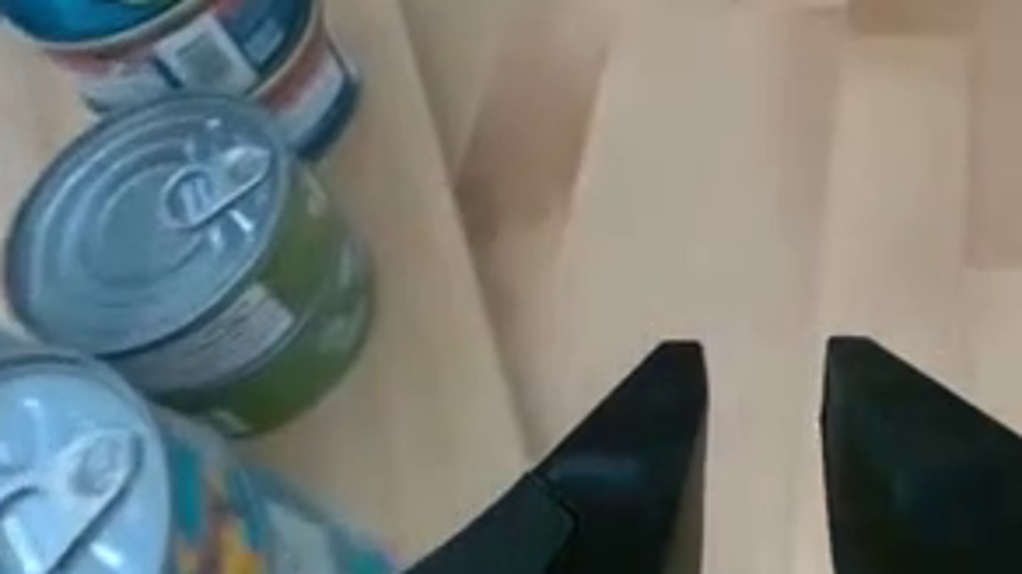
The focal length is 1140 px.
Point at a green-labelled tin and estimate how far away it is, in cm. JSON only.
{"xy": [187, 253], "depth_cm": 30.1}
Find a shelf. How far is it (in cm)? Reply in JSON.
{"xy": [439, 323], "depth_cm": 34.7}
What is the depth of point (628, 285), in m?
0.390
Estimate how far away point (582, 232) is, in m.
0.405
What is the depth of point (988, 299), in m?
0.360
